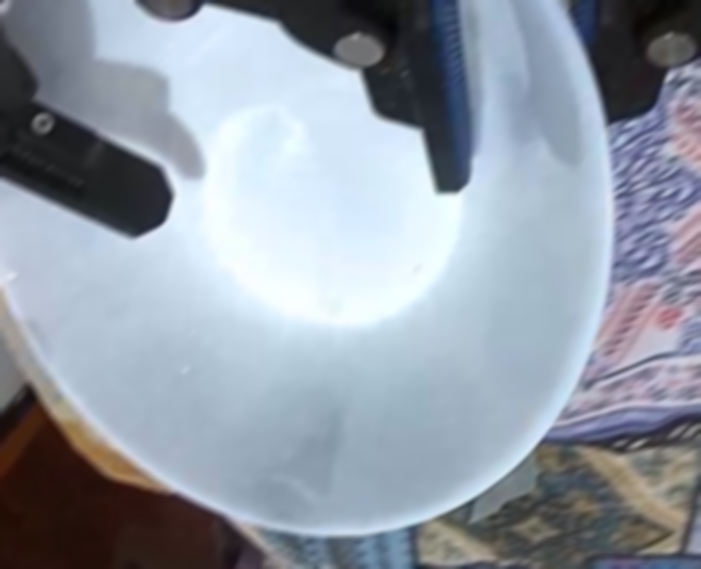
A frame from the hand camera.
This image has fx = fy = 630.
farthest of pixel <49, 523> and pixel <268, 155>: Pixel <49, 523>
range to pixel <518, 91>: 10.5 centimetres
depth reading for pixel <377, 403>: 13.7 centimetres
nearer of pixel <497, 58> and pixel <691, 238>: Pixel <497, 58>
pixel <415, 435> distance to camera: 12.6 centimetres
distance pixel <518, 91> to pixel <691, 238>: 22.9 centimetres
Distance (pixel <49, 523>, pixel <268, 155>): 219.6 centimetres
